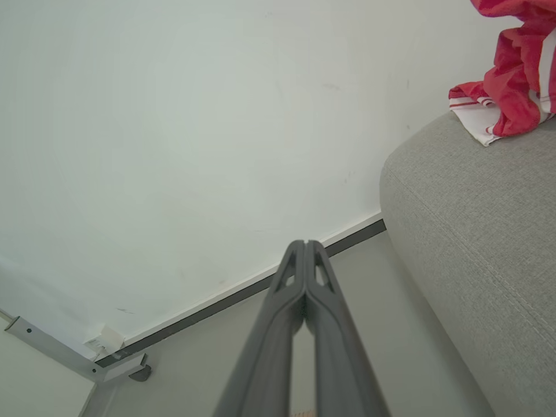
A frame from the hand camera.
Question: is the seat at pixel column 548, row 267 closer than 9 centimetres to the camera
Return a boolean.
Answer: False

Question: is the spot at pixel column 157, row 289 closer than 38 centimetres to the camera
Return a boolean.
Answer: False

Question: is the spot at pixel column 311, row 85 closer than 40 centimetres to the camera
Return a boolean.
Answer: False

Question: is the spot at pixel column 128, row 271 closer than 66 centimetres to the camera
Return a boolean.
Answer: False

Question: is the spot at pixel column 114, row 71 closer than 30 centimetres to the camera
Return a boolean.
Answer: False

